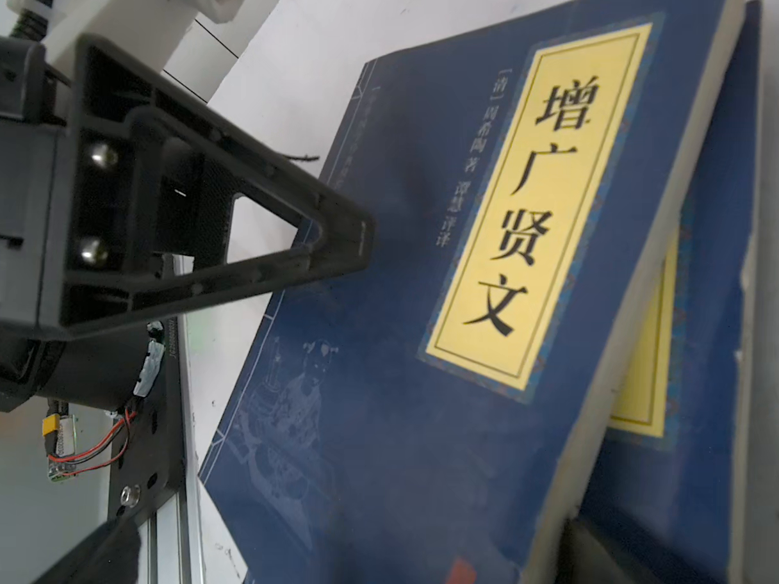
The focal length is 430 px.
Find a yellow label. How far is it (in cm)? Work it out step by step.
Position in the image: (499, 305)
Edges: (474, 372), (596, 36)
Span in the image = √((596 − 474)² + (372 − 36)²) = 357 px
Actual span ≈ 9.0 cm
Distance from the camera = focal length × actual span / span in the image = 430 × 9.0 / 357 = 10.8 cm
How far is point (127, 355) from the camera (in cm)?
27.3
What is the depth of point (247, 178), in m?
0.12
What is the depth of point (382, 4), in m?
0.28
